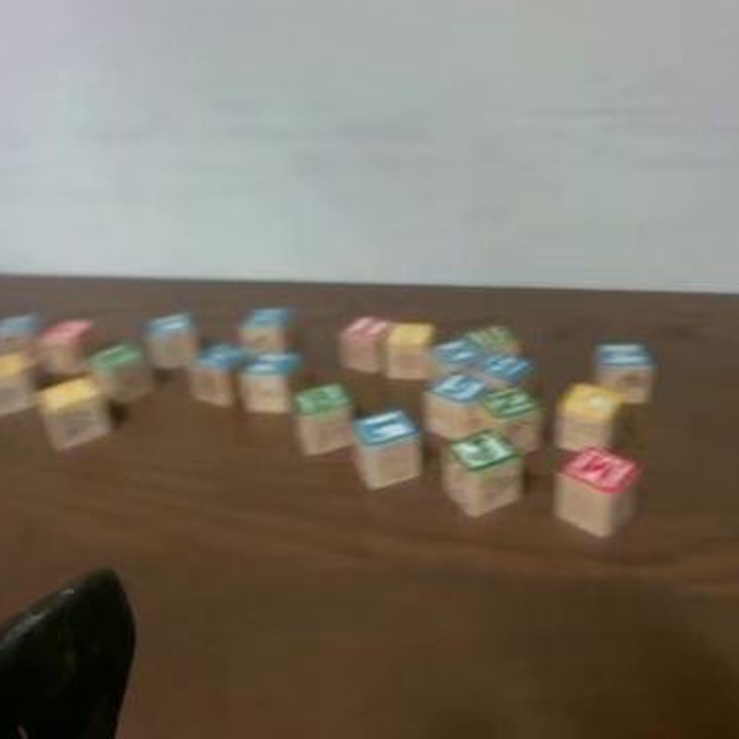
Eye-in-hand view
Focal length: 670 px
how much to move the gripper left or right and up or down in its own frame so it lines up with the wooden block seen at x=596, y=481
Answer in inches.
The in-plane displacement from the gripper axis to the wooden block seen at x=596, y=481 amounts to 3.0 in to the right and 4.8 in down.
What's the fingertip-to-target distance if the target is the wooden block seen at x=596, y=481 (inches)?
About 10.0 in from the wooden block seen at x=596, y=481.
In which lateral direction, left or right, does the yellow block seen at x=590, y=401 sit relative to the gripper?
Right, that's it.
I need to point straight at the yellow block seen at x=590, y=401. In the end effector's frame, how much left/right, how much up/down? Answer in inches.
To line the gripper up with the yellow block seen at x=590, y=401 in its own frame, it should move 3.4 in to the right and 4.5 in down.
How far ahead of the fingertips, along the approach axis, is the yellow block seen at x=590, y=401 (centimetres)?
About 28.5 cm.
